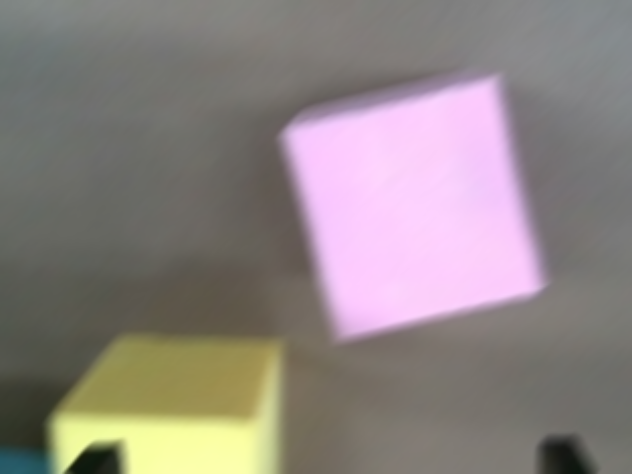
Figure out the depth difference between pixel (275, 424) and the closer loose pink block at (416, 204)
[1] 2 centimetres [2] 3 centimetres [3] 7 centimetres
[3] 7 centimetres
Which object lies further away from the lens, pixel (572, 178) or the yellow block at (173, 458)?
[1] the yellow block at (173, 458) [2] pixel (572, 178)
[2] pixel (572, 178)
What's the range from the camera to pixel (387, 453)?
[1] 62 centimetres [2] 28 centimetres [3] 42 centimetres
[2] 28 centimetres
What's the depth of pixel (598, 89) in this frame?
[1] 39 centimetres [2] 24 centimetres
[2] 24 centimetres
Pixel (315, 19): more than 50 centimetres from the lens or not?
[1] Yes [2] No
[2] No
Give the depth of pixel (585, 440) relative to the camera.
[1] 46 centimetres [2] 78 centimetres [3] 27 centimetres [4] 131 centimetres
[3] 27 centimetres
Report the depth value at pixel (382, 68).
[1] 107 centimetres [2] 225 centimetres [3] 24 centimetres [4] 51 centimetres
[3] 24 centimetres
